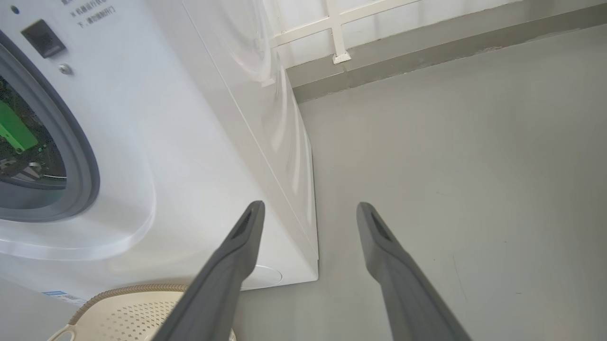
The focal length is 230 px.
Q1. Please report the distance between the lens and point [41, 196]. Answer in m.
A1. 0.293 m

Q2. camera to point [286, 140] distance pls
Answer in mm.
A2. 393 mm

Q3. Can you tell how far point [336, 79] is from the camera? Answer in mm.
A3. 876 mm

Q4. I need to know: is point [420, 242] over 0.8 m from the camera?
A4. no

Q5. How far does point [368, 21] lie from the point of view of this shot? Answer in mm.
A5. 894 mm

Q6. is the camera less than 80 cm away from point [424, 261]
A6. yes

